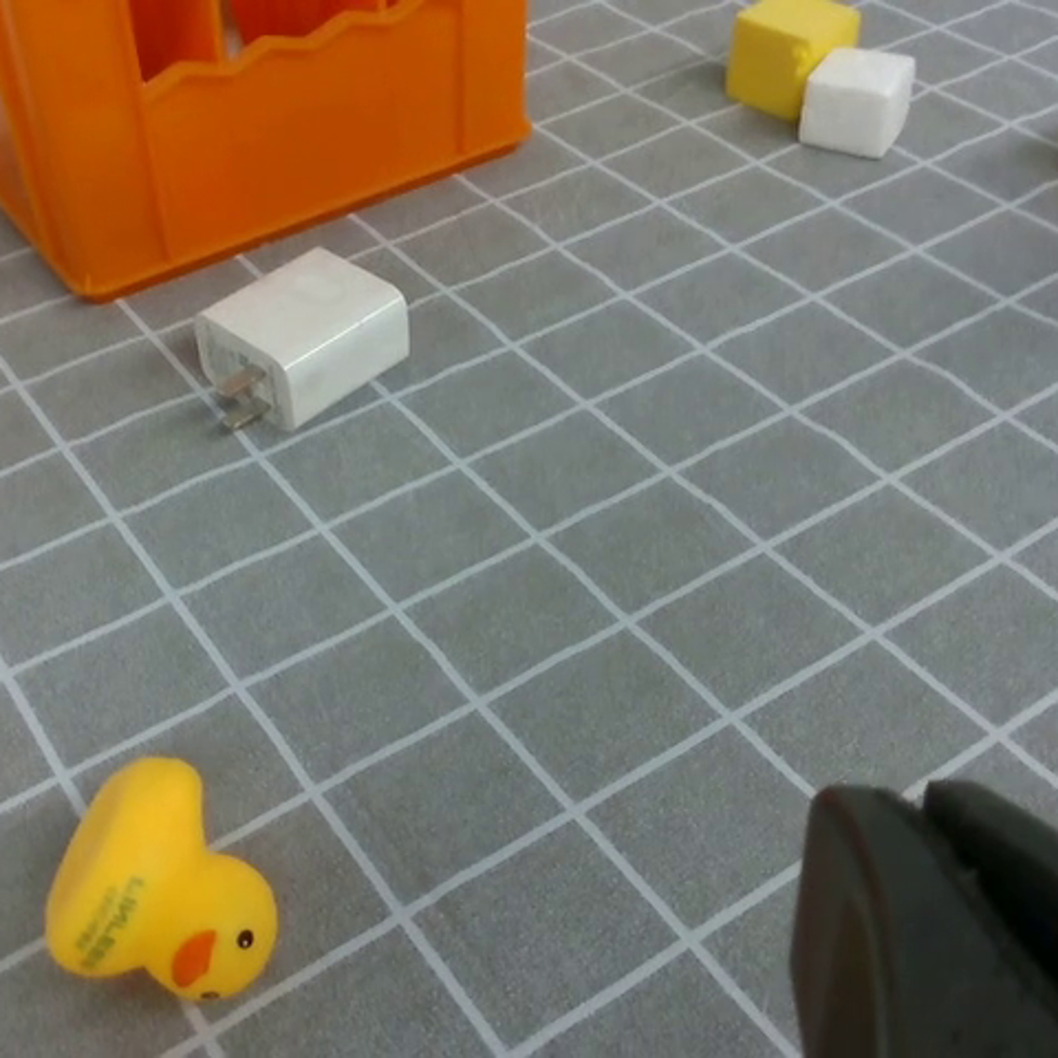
Q: From the camera's perspective, is 'to the right of the yellow duck' a wrong description of where the white cube at (858, 89) is?
A: no
Q: Reading this image like a line of Arabic text, which would you reach first, the white cube at (858, 89) or the yellow duck?
A: the white cube
